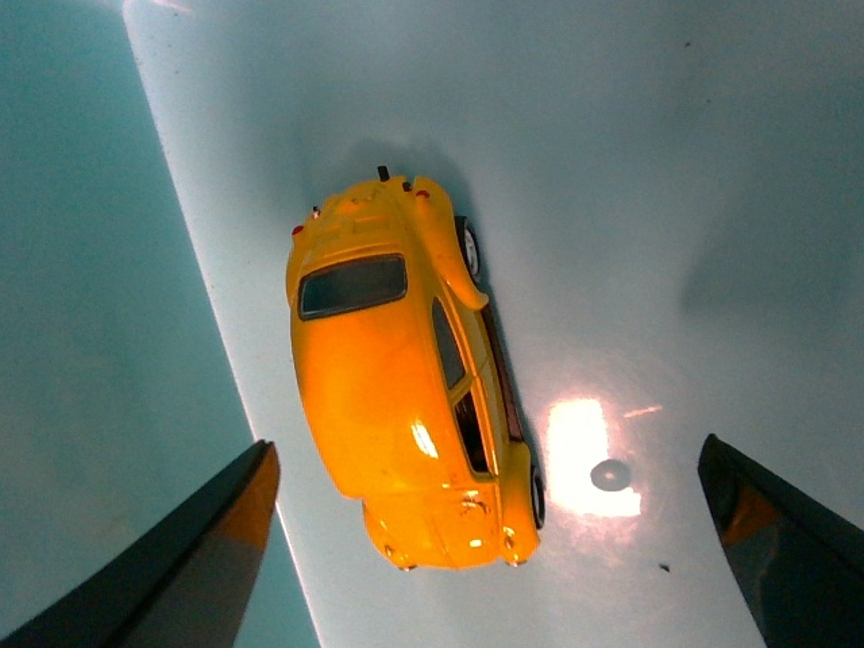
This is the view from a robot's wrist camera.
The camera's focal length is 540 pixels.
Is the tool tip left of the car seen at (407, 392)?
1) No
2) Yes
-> 1)
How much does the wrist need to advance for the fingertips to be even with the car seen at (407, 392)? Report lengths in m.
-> 0.009 m
